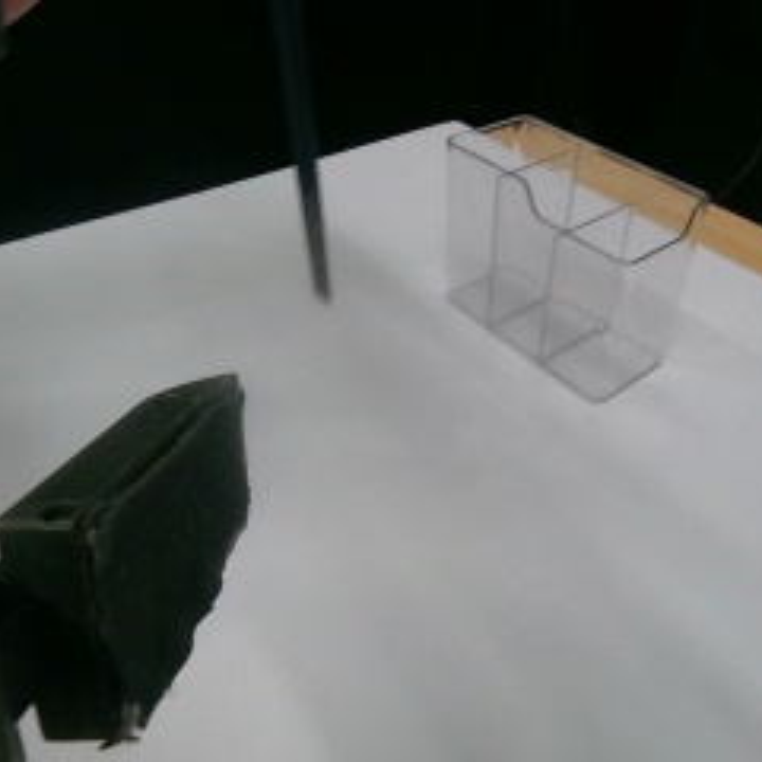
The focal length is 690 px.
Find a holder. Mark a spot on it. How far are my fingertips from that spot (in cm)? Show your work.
Where the fingertips would meet: at (517, 420), depth: about 11.2 cm
Holder: at (601, 296), depth: about 32.1 cm
Forward = object depth - fingertip depth = 32.1 - 11.2 = 20.9 cm
Right of the fingertips: about 5.6 cm
Down from the fingertips: about -4.5 cm
Distance = sqrt(forward^2 + right^2 + down^2) = sqrt(20.9^2 + 5.6^2 + (-4.5)^2) = 22.1 cm
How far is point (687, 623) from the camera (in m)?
0.269
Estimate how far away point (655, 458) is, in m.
0.334
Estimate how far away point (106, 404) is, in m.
0.351
